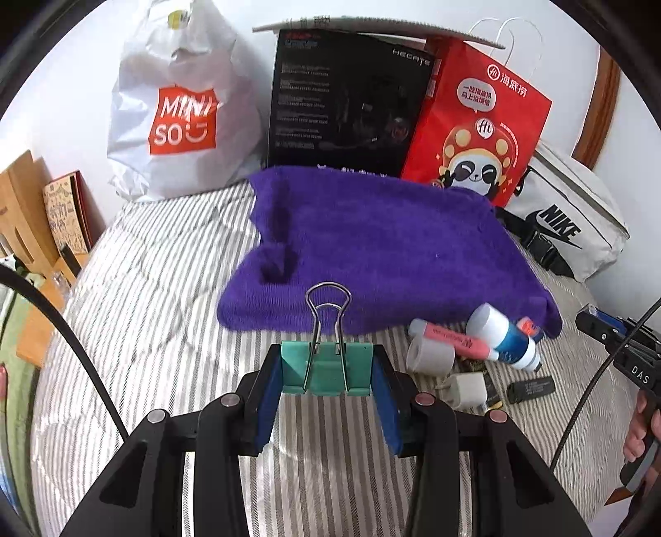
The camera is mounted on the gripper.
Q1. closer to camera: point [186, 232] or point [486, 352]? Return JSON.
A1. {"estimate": "point [486, 352]"}

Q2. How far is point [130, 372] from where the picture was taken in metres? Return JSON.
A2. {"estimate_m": 0.152}

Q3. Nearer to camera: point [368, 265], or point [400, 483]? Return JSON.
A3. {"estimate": "point [400, 483]"}

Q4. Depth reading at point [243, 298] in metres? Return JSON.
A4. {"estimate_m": 0.180}

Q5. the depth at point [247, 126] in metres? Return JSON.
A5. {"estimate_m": 0.270}

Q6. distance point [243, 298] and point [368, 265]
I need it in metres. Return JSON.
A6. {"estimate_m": 0.131}

